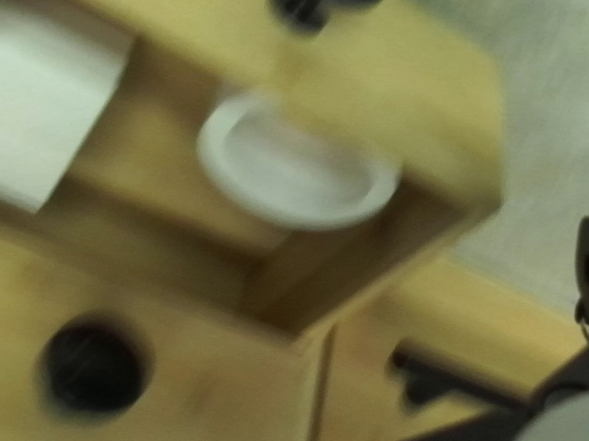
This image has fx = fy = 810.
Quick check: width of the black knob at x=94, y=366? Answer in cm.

2.8 cm

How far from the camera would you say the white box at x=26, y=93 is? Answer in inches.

9.4 in

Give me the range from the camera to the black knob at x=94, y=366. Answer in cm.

23.1 cm

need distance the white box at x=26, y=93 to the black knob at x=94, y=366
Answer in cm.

8.3 cm

